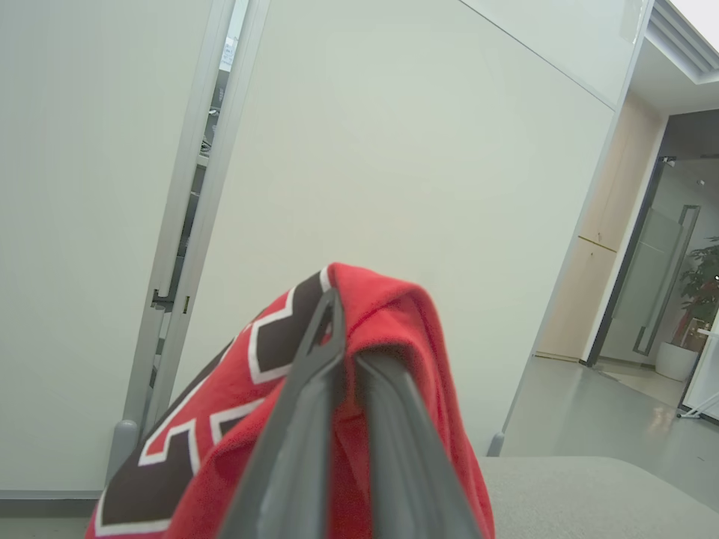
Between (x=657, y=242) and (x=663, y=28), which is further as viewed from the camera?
(x=657, y=242)

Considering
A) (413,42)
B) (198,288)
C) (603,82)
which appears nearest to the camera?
(198,288)

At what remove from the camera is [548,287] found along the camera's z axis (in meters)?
1.081

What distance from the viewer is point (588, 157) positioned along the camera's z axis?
1.049 metres

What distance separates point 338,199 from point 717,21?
12.408ft

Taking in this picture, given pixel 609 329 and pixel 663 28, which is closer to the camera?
pixel 663 28

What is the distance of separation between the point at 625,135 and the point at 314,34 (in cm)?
401.2

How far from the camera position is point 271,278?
0.730m

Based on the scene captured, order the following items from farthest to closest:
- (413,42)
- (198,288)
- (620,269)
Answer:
(620,269) → (413,42) → (198,288)

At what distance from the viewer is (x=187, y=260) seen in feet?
2.164

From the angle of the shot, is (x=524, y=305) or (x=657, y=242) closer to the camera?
(x=524, y=305)

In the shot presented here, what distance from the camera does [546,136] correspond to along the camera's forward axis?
38.07 inches

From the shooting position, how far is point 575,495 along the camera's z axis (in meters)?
0.643

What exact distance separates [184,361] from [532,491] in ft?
2.158

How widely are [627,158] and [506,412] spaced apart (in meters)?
3.680

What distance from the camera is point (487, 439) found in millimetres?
1108

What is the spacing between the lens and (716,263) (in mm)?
4069

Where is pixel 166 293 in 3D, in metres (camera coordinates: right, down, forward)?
(-0.360, 0.046, 0.658)

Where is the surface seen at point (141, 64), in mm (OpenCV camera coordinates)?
(-355, -337, 564)

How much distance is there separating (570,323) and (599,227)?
97.1 cm

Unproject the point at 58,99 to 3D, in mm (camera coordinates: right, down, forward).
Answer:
(-470, -267, 526)

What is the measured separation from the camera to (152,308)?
650 millimetres

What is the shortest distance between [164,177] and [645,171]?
15.245 feet
